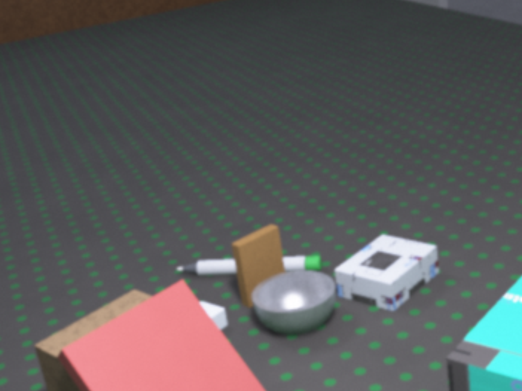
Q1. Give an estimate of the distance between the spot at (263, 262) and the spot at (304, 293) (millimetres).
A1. 39

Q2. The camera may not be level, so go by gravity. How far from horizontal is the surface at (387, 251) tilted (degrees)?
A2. 0

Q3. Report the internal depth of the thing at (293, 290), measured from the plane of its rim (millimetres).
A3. 23

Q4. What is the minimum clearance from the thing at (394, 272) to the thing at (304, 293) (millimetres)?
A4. 12

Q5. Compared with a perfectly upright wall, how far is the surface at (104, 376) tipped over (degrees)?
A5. 44

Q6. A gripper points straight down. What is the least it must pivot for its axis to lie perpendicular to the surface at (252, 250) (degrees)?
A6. 89

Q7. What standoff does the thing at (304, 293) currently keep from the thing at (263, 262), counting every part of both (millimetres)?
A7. 14

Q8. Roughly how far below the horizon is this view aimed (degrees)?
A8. 22

